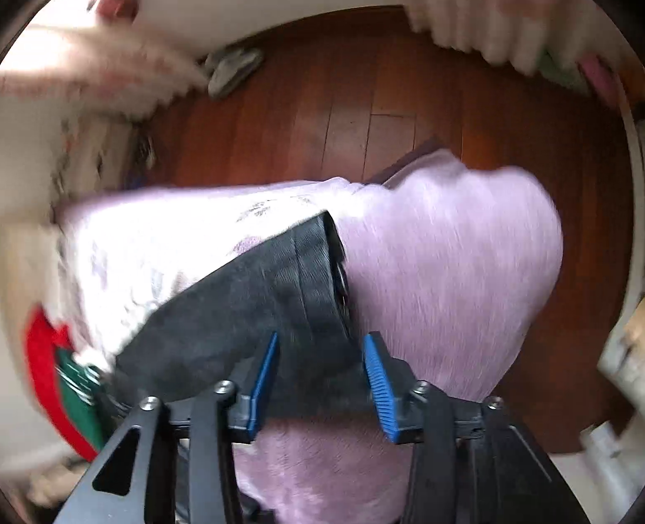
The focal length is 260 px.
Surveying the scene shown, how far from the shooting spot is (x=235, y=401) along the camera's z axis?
6.6cm

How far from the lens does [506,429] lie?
4.7 centimetres

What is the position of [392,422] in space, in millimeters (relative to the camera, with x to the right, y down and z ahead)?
(20, 46, 62)

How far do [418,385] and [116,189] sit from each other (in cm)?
164.1

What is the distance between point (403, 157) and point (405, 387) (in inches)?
24.69

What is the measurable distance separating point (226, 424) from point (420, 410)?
0.183ft

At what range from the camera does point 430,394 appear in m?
0.07

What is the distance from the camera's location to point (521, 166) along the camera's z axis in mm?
471

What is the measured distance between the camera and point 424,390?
0.07m

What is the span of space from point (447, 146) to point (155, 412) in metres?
0.70

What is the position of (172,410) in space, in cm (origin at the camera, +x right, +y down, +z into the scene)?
(-4.9, 4.7, 6.2)

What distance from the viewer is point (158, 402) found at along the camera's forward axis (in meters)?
0.06

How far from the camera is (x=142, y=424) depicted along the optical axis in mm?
48

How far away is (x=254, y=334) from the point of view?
13.6 cm
